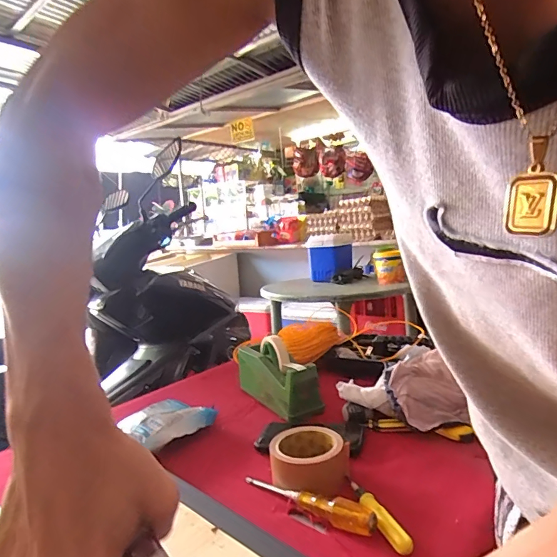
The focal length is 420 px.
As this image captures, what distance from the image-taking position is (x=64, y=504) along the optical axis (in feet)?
0.718

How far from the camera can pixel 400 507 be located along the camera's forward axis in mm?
491

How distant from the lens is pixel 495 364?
0.299m

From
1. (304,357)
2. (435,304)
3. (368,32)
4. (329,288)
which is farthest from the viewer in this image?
(329,288)

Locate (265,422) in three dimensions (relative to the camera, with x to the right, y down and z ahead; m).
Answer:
(-0.023, 0.253, 0.736)

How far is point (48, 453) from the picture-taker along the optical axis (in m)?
0.225

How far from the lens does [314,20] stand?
0.199 metres

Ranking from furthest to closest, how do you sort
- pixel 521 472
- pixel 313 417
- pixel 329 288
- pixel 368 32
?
pixel 329 288
pixel 313 417
pixel 521 472
pixel 368 32

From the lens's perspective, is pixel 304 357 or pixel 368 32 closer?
pixel 368 32

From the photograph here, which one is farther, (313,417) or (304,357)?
(304,357)

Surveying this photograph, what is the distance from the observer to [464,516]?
45.9cm

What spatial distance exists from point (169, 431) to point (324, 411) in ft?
0.895

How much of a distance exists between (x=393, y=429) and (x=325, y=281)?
1875 millimetres

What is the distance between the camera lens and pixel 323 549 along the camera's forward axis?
1.440ft

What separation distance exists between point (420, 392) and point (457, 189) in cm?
56.6

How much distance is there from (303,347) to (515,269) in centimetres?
79.6

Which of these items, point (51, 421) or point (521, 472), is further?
point (521, 472)

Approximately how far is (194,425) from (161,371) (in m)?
0.671

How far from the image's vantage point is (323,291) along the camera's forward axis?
236.6 cm

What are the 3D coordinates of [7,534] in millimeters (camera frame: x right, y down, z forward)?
(-145, 137, 224)

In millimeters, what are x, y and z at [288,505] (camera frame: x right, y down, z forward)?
(12, 279, 513)

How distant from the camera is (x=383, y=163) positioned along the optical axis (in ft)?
0.742

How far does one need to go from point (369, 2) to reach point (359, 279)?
2286 mm
